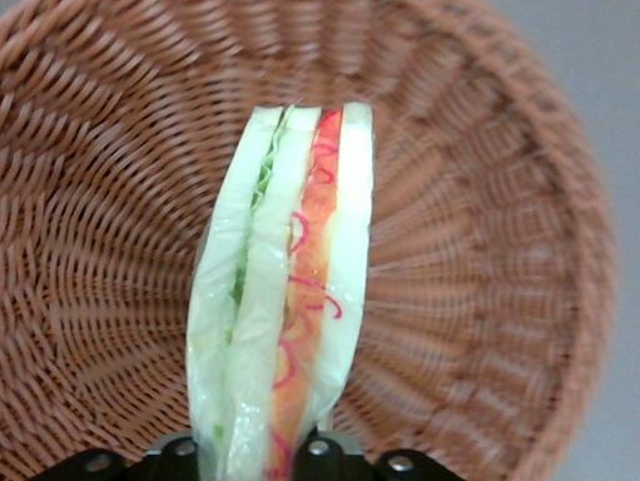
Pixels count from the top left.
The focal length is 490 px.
Let me know the depth of the spot at (588, 274). I need it in millimetres.
199 millimetres

Can you tell how far the spot at (182, 299) is from the camera? I need it in millimetres.
237 millimetres

How far is the basket at (49, 238) from me, looking through this camera? I need it in millimetres.
229 millimetres

Please compute the straight-line distance between the spot at (381, 237) and the basket at (49, 238). I need it in millimetres.
160 millimetres

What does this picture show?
A black gripper holds a plastic-wrapped sandwich with green and orange-red fillings over a round brown woven basket.

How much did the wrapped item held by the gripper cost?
Can't tell from the photo.

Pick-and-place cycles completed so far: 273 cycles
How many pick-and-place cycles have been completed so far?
So far, 273 cycles have been completed.

